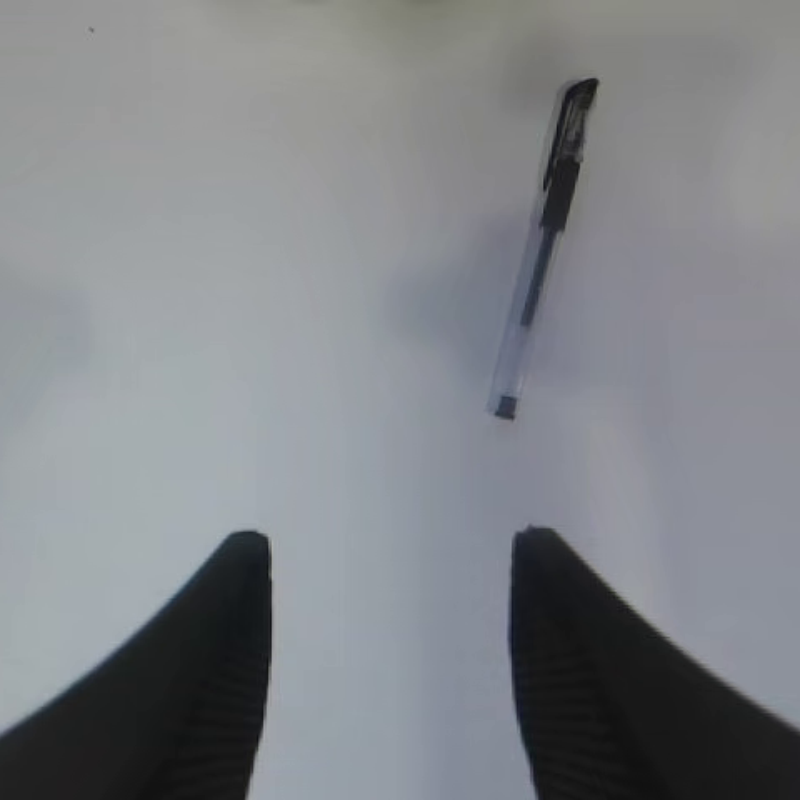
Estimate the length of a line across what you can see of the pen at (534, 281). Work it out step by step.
True size ≈ 14.9 cm
Opposite edges: (501, 418), (583, 81)
Size in pixels = √((583 − 501)² + (418 − 81)²) = 347 px
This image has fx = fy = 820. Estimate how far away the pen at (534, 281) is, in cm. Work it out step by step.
Depth = focal length × true size / size in pixels = 820 × 14.9 / 347 = 35.2 cm
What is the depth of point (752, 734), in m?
0.07
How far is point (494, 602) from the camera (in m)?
0.33
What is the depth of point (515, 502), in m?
0.33
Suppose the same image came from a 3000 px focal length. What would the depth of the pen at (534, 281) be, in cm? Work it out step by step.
Depth = focal length × true size / size in pixels = 3000 × 14.9 / 347 = 128.8 cm
